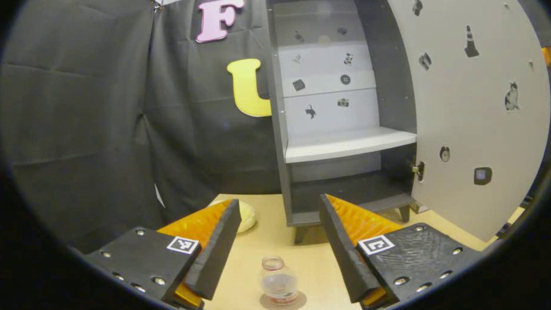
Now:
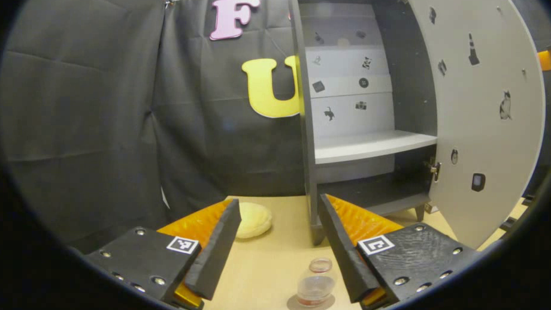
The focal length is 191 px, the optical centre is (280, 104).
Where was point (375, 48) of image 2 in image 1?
[358, 44]
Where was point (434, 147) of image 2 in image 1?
[414, 145]
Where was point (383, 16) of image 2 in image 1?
[364, 11]
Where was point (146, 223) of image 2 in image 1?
[144, 223]
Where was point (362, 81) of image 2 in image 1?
[344, 77]
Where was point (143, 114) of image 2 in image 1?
[136, 117]
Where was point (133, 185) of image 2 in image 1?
[129, 185]
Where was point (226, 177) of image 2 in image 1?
[216, 176]
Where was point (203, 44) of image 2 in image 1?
[190, 47]
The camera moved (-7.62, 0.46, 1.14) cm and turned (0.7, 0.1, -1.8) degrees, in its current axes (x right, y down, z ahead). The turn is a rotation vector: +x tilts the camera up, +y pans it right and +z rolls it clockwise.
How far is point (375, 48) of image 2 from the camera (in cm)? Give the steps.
In image 1: (358, 44)
Lens distortion: too large to triangulate
Depth by eye ≈ 72.6 cm
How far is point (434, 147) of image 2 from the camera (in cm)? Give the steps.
In image 1: (414, 145)
Lens distortion: too large to triangulate
Depth by eye ≈ 41.8 cm
